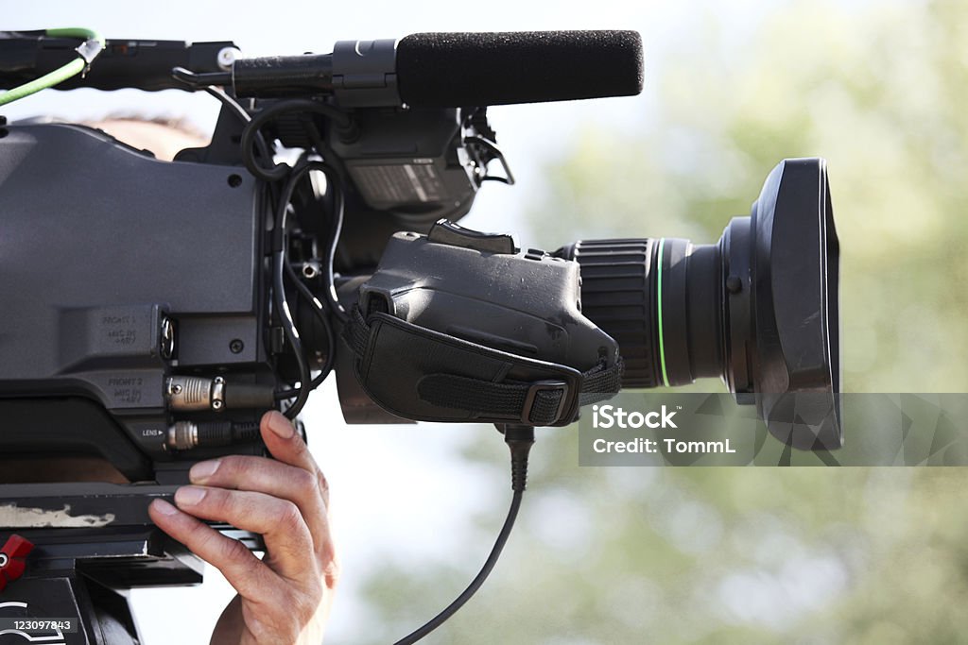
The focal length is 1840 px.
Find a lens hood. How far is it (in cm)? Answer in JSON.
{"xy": [789, 307], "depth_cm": 100.9}
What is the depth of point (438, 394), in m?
0.984
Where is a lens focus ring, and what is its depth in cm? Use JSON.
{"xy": [623, 300], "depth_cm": 107.8}
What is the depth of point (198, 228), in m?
1.083
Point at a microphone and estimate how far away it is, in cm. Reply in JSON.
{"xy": [455, 70], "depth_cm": 105.8}
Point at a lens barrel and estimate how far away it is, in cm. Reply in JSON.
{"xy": [735, 307], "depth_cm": 105.9}
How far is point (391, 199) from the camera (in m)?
1.150
